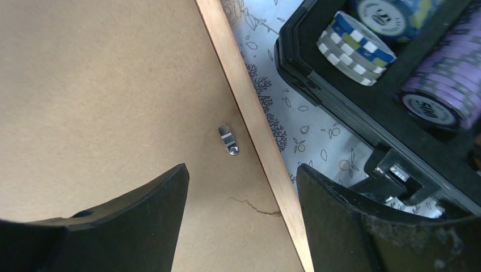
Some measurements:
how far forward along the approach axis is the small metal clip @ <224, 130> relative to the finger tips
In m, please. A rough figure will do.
0.04
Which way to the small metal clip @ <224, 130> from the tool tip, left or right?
left
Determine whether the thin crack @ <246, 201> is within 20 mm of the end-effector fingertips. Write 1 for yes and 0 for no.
0
